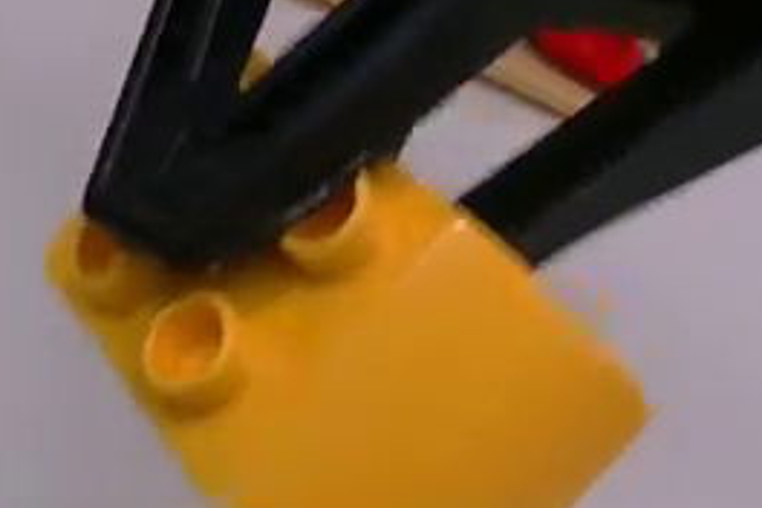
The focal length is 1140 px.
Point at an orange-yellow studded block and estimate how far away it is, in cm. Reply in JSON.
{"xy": [373, 388], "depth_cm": 9.1}
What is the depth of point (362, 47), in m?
0.096
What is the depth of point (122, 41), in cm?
42.6
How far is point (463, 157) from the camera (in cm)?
47.5
